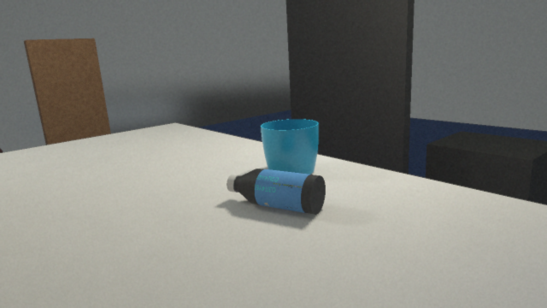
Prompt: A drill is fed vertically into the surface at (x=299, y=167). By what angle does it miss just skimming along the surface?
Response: 11 deg

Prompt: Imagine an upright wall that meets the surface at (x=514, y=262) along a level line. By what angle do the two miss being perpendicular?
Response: 0 deg

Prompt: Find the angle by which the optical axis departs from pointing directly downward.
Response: 75 deg

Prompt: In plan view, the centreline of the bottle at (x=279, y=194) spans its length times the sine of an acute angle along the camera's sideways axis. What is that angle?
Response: 60 deg

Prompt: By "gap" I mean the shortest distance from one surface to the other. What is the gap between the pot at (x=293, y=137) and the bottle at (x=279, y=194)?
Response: 0.10 meters

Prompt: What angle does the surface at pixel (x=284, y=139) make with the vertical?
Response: 2 deg

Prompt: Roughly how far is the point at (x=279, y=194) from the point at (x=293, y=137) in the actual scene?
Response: 0.17 meters

